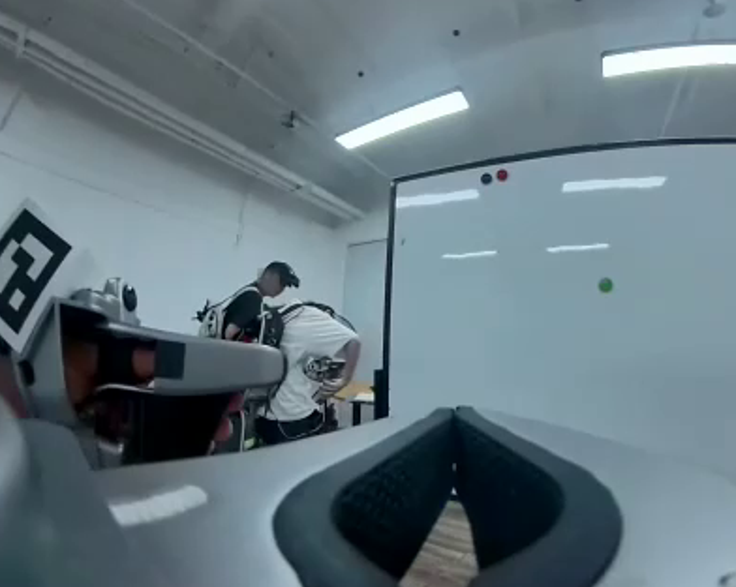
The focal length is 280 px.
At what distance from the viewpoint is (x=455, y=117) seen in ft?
8.23

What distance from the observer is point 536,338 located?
0.54 m

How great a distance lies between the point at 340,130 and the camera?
3.09 meters

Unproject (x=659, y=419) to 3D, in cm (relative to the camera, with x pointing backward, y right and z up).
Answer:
(-36.0, 56.4, -28.6)

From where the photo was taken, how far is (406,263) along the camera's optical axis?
747mm

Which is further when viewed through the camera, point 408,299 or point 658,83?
point 658,83

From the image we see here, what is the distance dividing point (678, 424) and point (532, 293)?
441 millimetres

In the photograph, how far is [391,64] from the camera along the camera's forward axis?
2.16m

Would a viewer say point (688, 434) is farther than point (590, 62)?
No

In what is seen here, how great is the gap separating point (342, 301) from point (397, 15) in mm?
3017

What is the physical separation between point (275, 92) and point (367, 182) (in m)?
1.55

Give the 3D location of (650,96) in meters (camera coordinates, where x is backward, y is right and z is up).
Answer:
(-1.400, 2.516, 1.874)

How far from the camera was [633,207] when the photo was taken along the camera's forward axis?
1.396 ft

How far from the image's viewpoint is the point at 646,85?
4.383 ft

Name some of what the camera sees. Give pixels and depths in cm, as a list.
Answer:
- whiteboard (603, 334): 45.2 cm

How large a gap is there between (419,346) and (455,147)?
2995 millimetres

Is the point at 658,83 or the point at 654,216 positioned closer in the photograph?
the point at 654,216

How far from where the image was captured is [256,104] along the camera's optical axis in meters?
2.36
